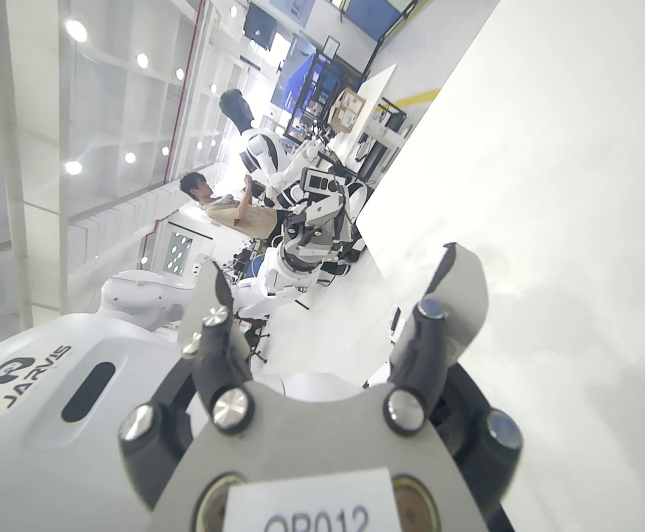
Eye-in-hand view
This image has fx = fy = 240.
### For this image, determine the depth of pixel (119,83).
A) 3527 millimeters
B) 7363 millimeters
A

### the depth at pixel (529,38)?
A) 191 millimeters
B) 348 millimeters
B

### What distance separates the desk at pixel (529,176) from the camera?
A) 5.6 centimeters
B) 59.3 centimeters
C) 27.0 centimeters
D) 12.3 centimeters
C

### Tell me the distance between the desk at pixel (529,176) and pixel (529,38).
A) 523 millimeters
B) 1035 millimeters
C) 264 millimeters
C

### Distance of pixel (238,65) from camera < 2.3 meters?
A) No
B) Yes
A

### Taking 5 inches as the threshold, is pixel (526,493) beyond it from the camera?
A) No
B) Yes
B

